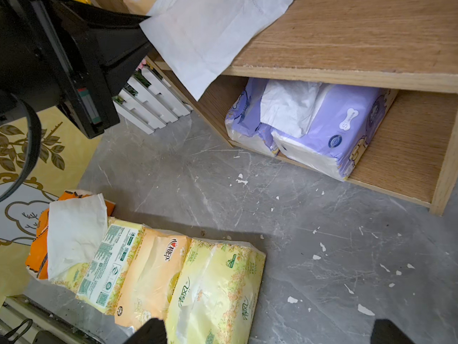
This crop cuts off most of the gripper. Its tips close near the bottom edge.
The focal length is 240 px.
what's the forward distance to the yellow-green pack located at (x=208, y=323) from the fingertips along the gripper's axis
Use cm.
10.8 cm.

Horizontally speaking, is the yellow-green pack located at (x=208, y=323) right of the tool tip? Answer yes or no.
No.

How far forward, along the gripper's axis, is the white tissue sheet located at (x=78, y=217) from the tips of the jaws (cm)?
27.6 cm.

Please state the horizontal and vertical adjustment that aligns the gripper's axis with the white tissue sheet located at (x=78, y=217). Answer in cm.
Left 31.5 cm, down 12.3 cm.

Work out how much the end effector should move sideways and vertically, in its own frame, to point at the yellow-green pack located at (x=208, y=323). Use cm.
Left 6.1 cm, down 14.0 cm.

